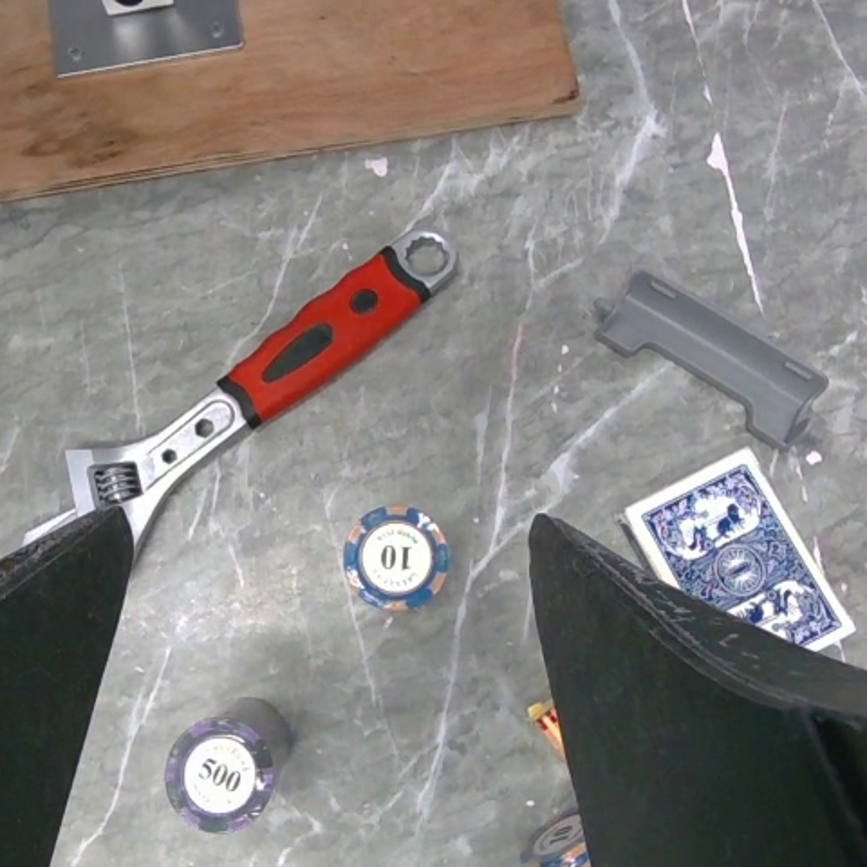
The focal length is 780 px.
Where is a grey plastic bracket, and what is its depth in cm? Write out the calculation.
Pixel: (660, 316)
Edge pixels: (618, 302), (808, 416)
Size in the image = sqrt((808 - 618)^2 + (416 - 302)^2) = 222 px
True size ≈ 10.4 cm
Depth = focal length * true size / size in the image = 780 * 10.4 / 222 = 36.5 cm
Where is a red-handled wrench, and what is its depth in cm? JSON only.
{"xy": [127, 474], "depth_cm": 36.4}
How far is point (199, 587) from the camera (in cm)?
36.2
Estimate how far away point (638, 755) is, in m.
0.091
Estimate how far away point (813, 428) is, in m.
0.373
